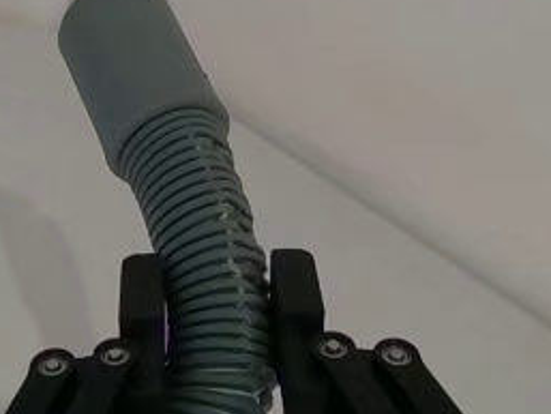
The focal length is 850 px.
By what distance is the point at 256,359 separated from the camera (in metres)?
0.160

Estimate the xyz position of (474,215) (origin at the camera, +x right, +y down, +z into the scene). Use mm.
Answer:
(101, 4, 447)

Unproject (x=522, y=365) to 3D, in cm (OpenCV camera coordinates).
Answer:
(11.5, 7.5, 41.3)

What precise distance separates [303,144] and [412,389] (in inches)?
13.17

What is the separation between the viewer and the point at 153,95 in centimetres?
17.2

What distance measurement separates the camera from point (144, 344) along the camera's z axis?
0.506ft

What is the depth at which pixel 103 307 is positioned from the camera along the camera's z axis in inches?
13.85

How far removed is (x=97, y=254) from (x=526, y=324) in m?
0.215

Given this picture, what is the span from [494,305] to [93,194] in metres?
0.207

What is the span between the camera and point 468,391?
0.390 m

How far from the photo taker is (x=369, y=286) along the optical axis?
415 millimetres

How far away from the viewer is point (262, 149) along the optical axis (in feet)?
1.521

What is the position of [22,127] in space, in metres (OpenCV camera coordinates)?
(-0.127, -0.040, 0.412)

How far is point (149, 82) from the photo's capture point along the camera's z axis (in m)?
0.173

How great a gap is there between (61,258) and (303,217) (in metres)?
0.131

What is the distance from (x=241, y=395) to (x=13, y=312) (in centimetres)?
20.6

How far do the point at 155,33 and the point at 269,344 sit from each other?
0.228 feet

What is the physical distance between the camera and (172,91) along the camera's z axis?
0.172 meters
